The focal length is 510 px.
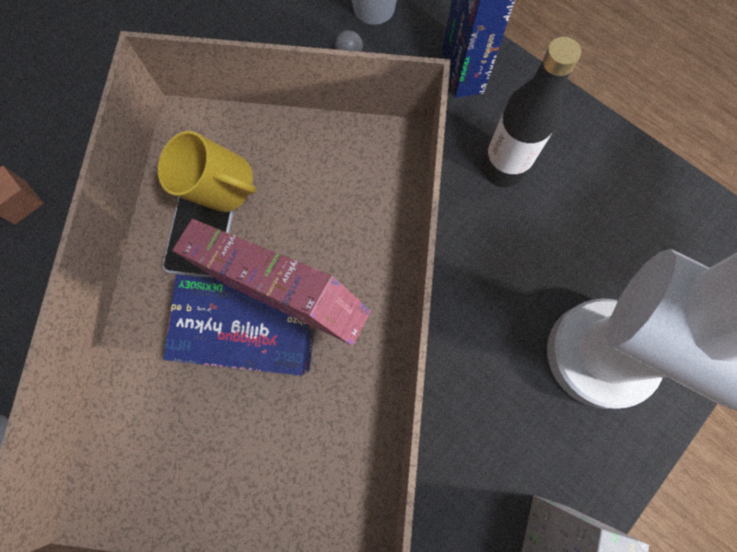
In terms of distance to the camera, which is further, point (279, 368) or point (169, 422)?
point (169, 422)

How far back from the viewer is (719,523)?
1.265 meters

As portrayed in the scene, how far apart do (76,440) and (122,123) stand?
0.387m

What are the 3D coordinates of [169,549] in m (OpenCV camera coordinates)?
(-0.224, 0.308, 0.571)

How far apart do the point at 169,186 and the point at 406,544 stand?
468 mm

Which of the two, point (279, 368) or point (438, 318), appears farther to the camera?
point (438, 318)

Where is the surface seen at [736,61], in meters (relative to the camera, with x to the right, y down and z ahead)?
(1.173, -0.685, 1.620)

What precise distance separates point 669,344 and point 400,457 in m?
0.320

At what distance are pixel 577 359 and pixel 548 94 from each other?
29.7 centimetres

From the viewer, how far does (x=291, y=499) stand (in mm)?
584

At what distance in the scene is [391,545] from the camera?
57.0 cm

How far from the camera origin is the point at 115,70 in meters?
0.604

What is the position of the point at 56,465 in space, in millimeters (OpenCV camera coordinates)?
(-350, 212, 570)

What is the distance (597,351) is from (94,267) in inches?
22.84

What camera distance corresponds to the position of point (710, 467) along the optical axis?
130.0 centimetres

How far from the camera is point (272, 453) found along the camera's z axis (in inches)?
23.51

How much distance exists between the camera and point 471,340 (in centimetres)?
63.2

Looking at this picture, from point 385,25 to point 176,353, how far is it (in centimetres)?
55.4

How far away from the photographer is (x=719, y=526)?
126.3cm

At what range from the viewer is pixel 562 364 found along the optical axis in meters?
0.589
